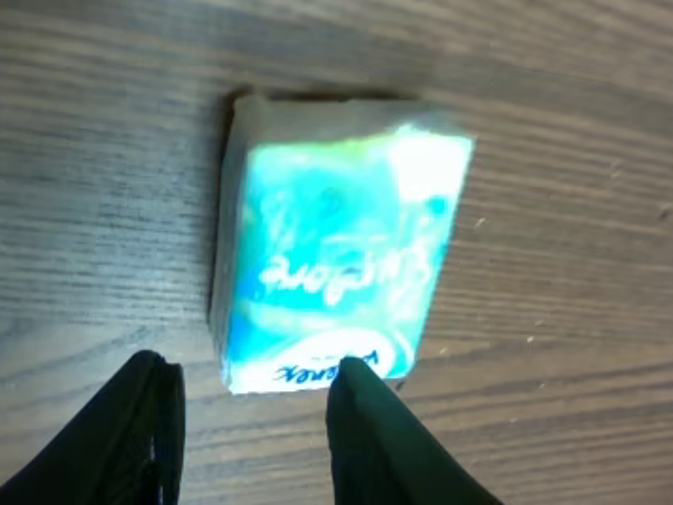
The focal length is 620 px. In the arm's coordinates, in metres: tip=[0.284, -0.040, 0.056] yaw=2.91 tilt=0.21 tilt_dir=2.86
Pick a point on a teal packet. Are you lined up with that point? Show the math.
Teal packet: pixel (343, 171)
Where the gripper would land: (191, 181)
Gap right in the image ≈ 0.029 m
Gap up in the image ≈ 0.014 m
Image right, in the arm's axes = (cos(yaw), sin(yaw)) = (cos(2.91), sin(2.91)) = (-0.973, 0.230)
Image up, in the arm's axes = (-sin(yaw), cos(yaw)) = (-0.230, -0.973)
Move = gap right × image right + gap up × image up = 0.029 × (-0.973, 0.230) + 0.014 × (-0.230, -0.973) = (-0.031, -0.007) m
Goal = tip + move = (0.284, -0.040) + (-0.031, -0.007) = (0.253, -0.047) m
Distance to move = √((-0.031)² + (-0.007)²) = 0.032 m
Lined up (within 0.02 m)? 0.032 ≥ 0.02, so no
